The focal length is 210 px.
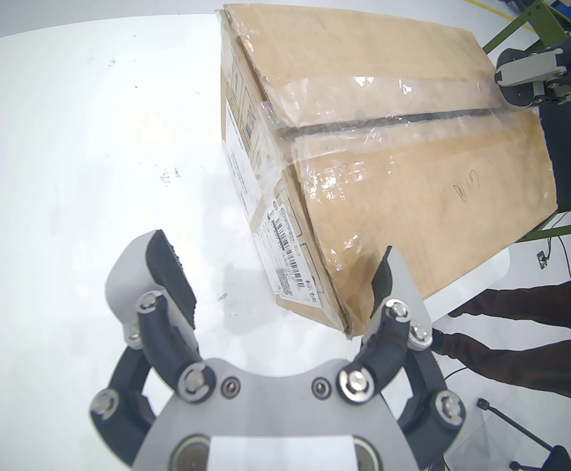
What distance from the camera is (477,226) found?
15.9cm

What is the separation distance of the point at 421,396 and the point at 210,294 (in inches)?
9.02

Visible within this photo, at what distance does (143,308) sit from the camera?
0.265 feet

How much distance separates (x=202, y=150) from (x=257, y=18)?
0.577 feet

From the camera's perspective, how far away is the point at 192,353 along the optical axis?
0.074 metres

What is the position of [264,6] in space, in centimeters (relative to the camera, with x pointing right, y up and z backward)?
(-1.0, 17.0, -14.4)

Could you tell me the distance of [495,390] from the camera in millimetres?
1143

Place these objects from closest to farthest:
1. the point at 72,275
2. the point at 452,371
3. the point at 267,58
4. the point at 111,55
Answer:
the point at 267,58 < the point at 72,275 < the point at 111,55 < the point at 452,371

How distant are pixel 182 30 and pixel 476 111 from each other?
41.6 centimetres

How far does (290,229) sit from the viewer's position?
0.149m

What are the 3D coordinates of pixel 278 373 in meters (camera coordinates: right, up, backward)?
(0.001, -0.168, -0.260)

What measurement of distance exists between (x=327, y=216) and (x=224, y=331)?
0.200 metres

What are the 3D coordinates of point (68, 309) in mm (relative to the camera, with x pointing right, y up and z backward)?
(-226, -77, -214)

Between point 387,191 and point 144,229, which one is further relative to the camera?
point 144,229

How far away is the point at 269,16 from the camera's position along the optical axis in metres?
0.142

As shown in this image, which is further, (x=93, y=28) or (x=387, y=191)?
(x=93, y=28)

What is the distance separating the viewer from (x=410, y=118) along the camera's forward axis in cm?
15.6

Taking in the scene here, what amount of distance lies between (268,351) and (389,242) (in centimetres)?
20.4

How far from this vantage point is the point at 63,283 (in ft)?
0.714

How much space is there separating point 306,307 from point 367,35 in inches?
9.10

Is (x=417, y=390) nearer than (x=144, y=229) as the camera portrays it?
Yes

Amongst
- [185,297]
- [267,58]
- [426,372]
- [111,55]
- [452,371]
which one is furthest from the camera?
[452,371]

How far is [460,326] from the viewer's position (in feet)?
3.729
